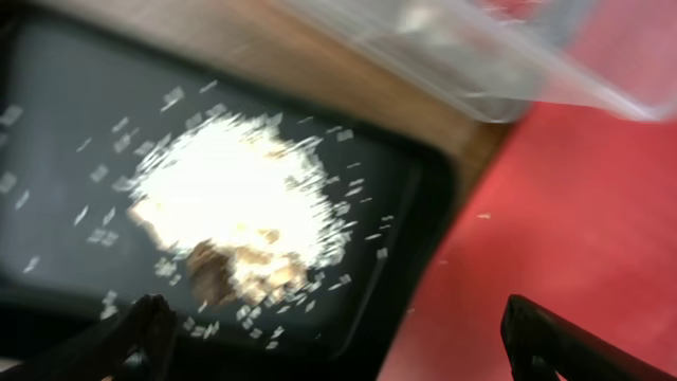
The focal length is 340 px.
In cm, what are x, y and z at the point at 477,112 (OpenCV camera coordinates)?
(9.2, -5.2, 22.7)

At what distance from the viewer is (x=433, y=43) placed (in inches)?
8.07

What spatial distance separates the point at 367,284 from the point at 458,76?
6.07 inches

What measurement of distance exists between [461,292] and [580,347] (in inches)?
8.30

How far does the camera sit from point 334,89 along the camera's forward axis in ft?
0.705

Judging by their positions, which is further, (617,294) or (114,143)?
(617,294)

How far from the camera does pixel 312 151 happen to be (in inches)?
8.61

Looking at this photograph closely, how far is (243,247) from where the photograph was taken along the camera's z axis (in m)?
0.214

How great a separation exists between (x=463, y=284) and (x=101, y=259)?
0.827 ft

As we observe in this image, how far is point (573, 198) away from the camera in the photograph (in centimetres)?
26.1

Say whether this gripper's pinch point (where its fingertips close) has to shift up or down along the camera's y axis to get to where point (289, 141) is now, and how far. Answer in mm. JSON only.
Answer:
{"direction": "up", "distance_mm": 65}

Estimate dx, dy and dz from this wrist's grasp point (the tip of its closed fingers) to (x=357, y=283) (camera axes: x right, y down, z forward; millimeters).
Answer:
(14, 32, 152)

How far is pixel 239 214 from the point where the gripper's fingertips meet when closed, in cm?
13.4

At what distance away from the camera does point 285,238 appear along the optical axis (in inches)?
8.74

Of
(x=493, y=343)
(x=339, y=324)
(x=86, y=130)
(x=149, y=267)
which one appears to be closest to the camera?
(x=86, y=130)

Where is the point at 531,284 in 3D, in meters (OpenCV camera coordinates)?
(0.155, 0.075, 0.274)

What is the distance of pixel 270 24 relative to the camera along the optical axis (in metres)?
0.200

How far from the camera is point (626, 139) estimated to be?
25.6 centimetres

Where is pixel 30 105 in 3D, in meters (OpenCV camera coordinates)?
(-0.170, -0.048, 0.187)

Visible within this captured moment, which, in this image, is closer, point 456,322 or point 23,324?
point 23,324

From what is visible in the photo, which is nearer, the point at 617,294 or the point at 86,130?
the point at 86,130

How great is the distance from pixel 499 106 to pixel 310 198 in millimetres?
140

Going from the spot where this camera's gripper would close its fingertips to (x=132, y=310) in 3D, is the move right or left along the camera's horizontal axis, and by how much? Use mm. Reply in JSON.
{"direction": "left", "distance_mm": 47}

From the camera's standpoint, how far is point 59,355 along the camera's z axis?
0.202ft

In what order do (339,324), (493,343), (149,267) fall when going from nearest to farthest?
(149,267) → (339,324) → (493,343)

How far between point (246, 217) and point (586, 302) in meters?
0.289

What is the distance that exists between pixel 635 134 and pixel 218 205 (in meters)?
0.306
